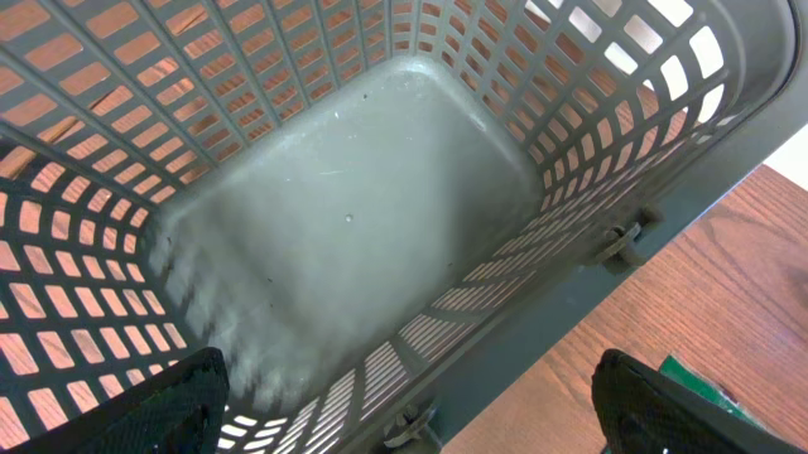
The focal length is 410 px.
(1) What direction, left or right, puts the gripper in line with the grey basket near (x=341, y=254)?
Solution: left
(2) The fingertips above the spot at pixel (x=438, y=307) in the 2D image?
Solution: no
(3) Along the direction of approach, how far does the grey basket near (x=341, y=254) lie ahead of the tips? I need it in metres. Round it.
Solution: 0.27
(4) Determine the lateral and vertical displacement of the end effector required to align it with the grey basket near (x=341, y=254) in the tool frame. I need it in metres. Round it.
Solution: left: 0.06, then down: 0.12
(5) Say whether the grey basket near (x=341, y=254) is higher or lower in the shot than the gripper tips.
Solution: higher
